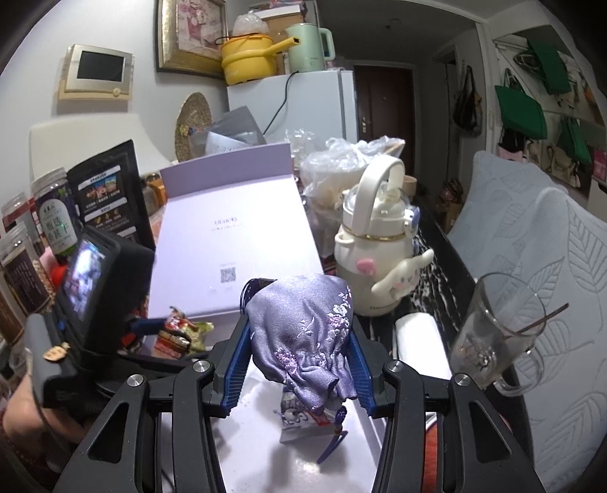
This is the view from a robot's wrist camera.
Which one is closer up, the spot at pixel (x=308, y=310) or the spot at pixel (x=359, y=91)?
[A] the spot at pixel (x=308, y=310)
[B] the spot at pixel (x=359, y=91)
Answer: A
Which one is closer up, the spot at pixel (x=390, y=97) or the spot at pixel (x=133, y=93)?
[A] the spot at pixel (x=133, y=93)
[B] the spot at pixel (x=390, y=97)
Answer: A
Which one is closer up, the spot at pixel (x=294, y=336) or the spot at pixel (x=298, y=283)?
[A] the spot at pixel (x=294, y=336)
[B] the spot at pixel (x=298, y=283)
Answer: A
